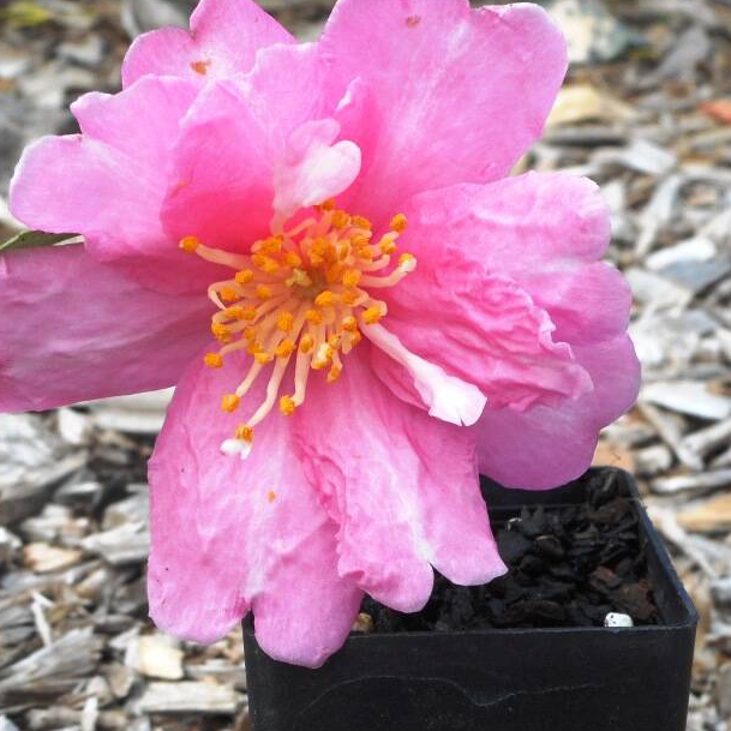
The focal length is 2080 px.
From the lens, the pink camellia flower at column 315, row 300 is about 300 mm away.
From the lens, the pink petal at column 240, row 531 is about 297 mm away.
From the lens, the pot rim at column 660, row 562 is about 316 mm away.
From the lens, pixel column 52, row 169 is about 287 mm away.
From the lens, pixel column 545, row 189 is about 291 mm away.
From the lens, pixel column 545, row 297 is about 290 mm away.
